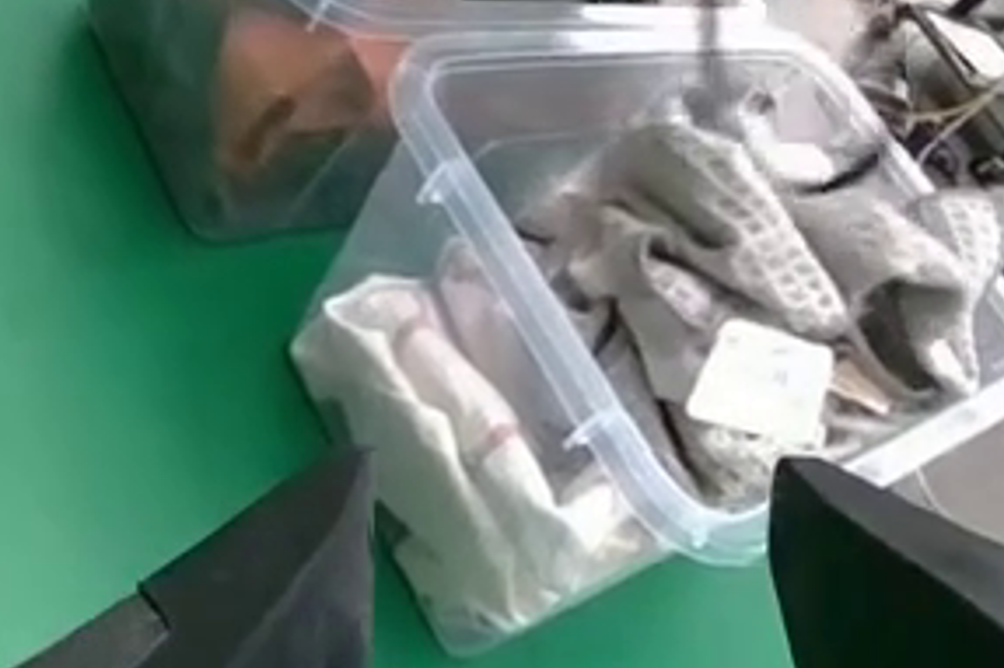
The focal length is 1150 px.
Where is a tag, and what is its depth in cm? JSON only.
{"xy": [764, 379], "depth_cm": 28.6}
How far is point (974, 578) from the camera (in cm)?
7.7
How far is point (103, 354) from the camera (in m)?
0.36
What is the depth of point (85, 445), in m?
0.34
